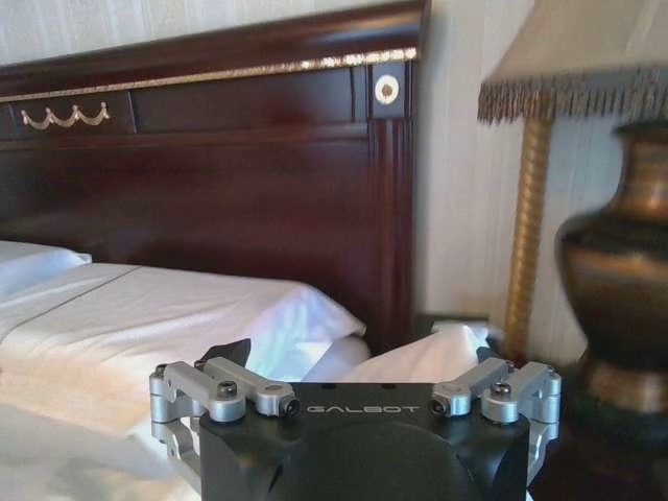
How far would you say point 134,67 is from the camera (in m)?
0.959

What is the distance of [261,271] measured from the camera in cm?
103.3

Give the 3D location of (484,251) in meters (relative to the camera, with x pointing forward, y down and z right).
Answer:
(0.982, -0.006, 0.377)

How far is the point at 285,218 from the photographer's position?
966 millimetres

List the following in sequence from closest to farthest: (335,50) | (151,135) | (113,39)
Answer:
(335,50) < (151,135) < (113,39)

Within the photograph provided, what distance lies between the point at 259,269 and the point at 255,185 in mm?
215

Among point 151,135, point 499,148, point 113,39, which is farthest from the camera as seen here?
point 113,39

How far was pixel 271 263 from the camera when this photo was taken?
1.017m

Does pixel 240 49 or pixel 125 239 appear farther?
pixel 125 239

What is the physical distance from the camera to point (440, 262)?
3.373 ft

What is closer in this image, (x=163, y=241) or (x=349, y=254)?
(x=349, y=254)

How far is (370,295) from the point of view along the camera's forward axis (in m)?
0.956

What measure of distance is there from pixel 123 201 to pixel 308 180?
560mm

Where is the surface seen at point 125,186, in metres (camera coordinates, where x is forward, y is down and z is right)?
(1.098, -0.182, -0.546)

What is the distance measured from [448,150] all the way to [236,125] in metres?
0.488

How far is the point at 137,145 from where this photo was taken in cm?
103.7

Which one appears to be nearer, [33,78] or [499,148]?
[499,148]

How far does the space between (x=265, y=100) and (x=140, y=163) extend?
40.5cm

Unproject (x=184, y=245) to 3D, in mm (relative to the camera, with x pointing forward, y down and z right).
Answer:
(1095, -21, -386)

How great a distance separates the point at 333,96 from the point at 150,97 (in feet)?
1.534

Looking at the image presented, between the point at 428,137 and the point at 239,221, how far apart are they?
0.494 meters

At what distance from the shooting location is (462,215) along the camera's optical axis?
976 mm

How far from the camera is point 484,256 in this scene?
38.80 inches
